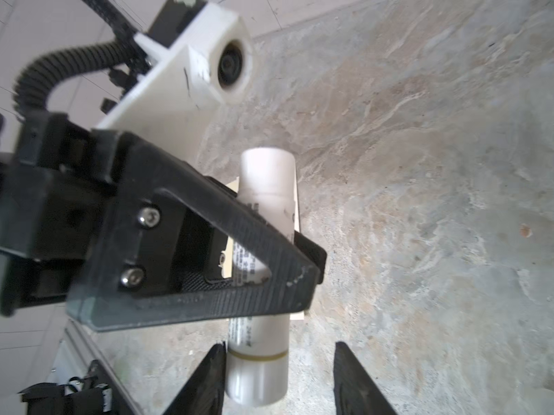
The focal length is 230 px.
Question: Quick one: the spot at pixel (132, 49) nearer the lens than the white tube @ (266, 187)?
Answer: no

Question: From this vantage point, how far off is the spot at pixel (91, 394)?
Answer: Depth: 401 mm.

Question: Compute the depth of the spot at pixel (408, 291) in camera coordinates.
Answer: 240 mm or so.

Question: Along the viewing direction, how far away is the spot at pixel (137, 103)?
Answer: Maybe 109 mm.

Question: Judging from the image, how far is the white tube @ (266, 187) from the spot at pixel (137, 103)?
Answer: I'd say 72 mm.

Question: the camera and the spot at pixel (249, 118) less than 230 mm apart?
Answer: no

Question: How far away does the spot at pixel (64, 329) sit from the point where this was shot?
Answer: Approximately 614 mm.

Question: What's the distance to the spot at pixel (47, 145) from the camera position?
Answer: Estimated at 76 mm.

